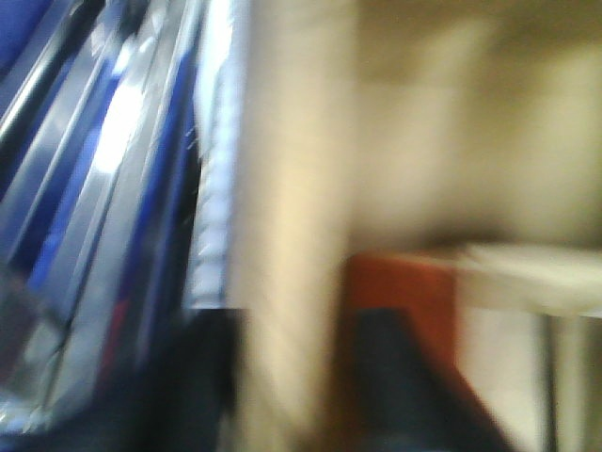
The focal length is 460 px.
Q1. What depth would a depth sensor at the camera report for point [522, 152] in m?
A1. 0.305 metres

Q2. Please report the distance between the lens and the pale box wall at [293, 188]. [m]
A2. 0.195 metres

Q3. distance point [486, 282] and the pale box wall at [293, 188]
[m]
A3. 0.103 metres

